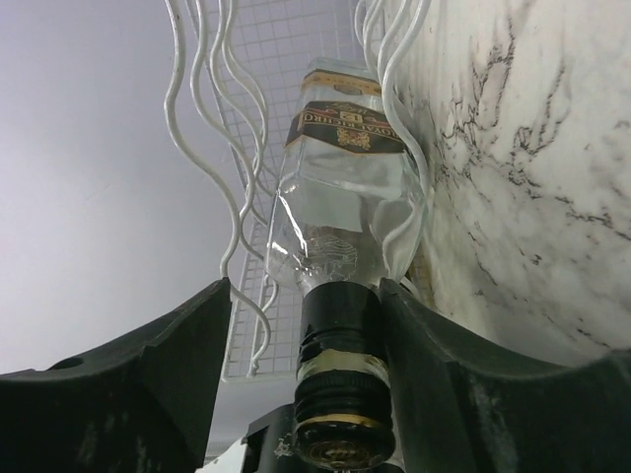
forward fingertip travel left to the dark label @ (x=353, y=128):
88 mm
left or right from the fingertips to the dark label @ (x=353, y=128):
right
